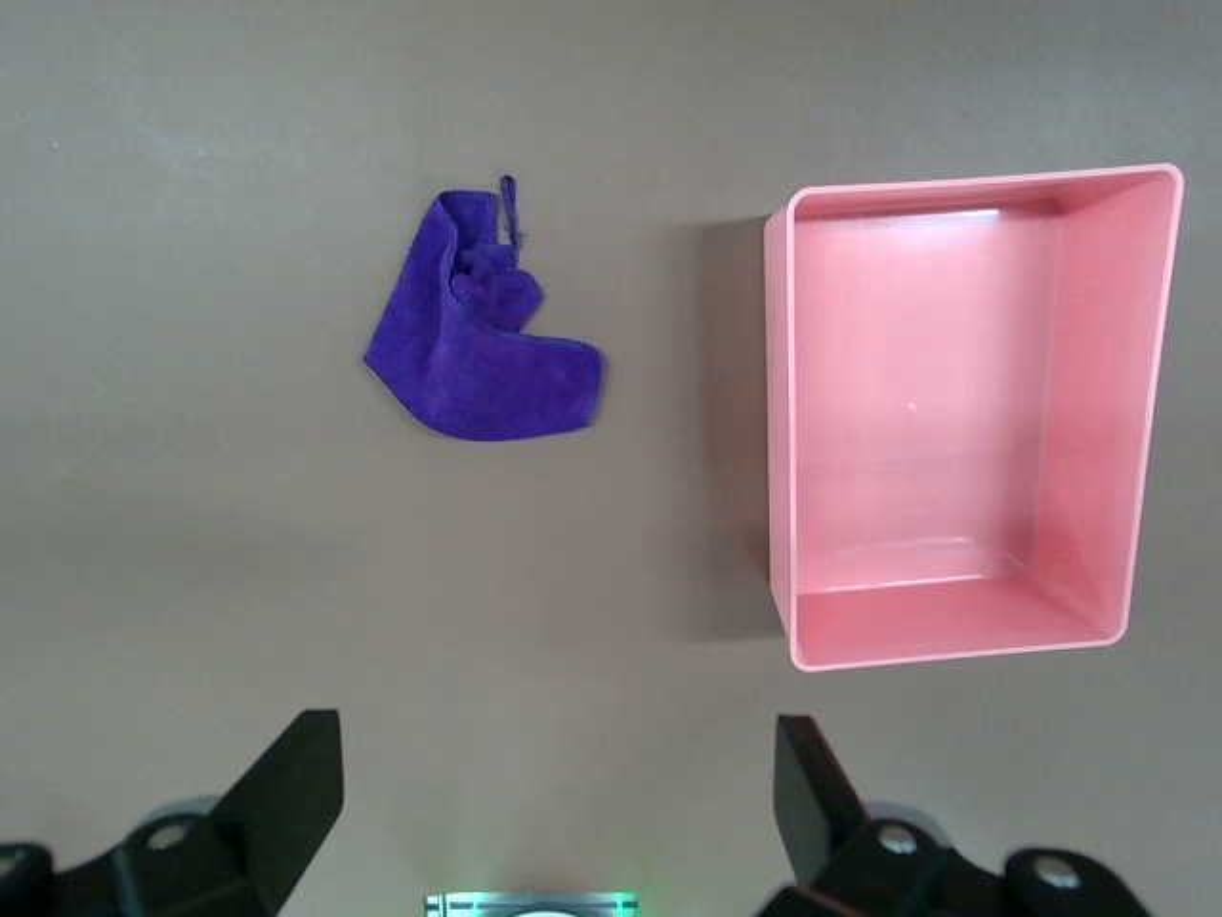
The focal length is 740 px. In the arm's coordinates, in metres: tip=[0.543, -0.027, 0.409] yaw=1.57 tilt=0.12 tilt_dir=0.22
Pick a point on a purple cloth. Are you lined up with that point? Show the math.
Purple cloth: at (451, 352)
Where the gripper would land: (581, 416)
Offset right in the image ≈ -0.091 m
Offset up in the image ≈ 0.051 m
Image right, in the arm's axes = (cos(yaw), sin(yaw)) = (cos(1.57), sin(1.57)) = (0.001, 1.000)
Image up, in the arm's axes = (-sin(yaw), cos(yaw)) = (-1.000, 0.001)
Move = offset right × image right + offset up × image up = -0.091 × (0.001, 1.000) + 0.051 × (-1.000, 0.001) = (-0.051, -0.091) m
Target = tip + move = (0.543, -0.027) + (-0.051, -0.091) = (0.492, -0.118) m
Length of the move = √((-0.051)² + (-0.091)²) = 0.104 m
Lined up (within 0.02 m)? 0.104 ≥ 0.02, so no
